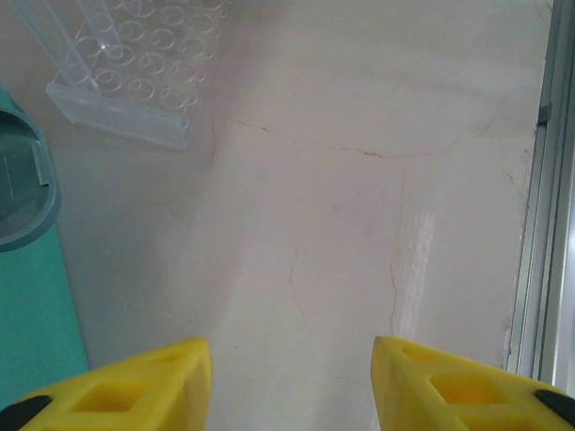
- the point at (152, 220) distance to camera: 22.4 cm
- the aluminium rail located at (553, 230)/the point at (173, 369) closer to camera: the point at (173, 369)
- the point at (279, 107) distance to camera: 25.9 cm
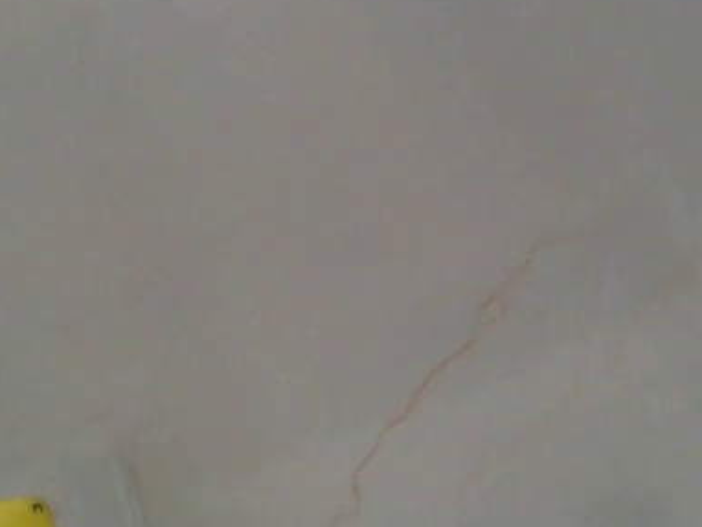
- the point at (620, 57) distance to camera: 26.9 cm
- the point at (158, 294)/the point at (469, 421) closer to camera: the point at (469, 421)
- the point at (603, 156) distance to camera: 25.8 cm
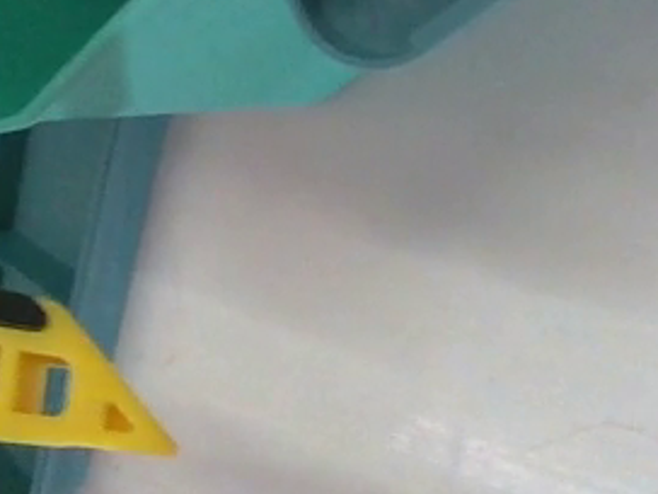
- the point at (480, 432) distance to camera: 28.9 cm
- the point at (221, 134)/the point at (291, 76) closer to camera: the point at (291, 76)
- the point at (465, 441) distance to camera: 29.2 cm
